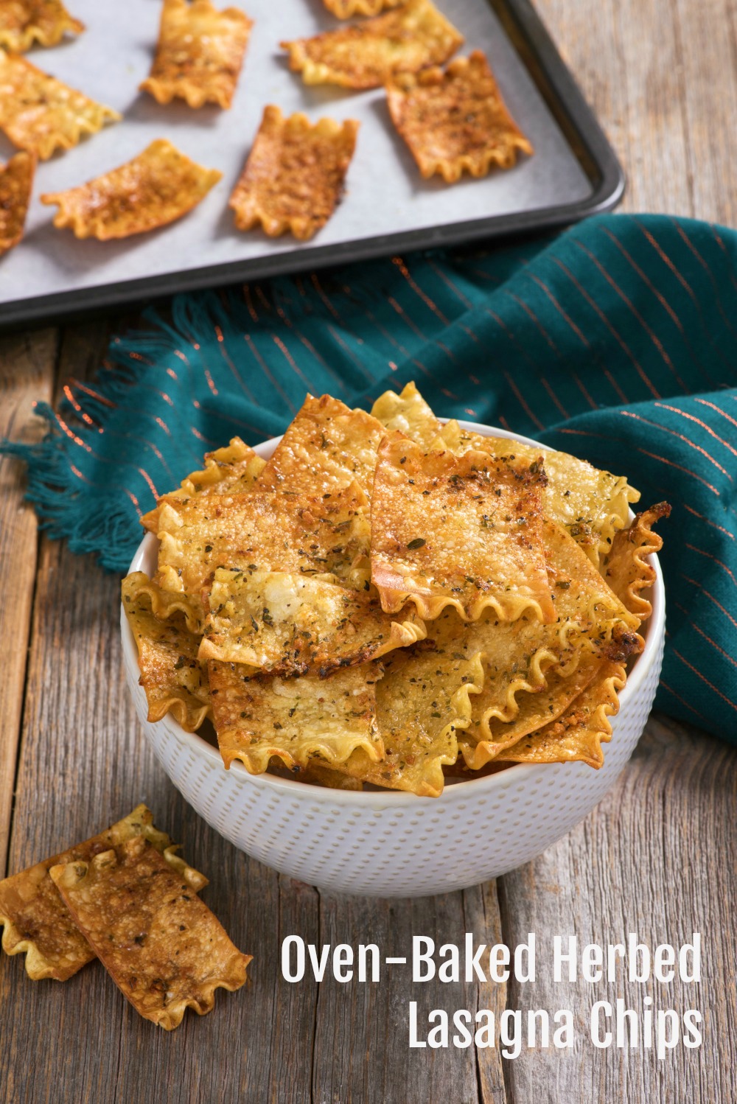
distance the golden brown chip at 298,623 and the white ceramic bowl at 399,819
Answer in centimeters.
6.1

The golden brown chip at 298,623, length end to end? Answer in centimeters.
6.1

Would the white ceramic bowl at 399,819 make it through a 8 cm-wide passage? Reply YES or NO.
NO.

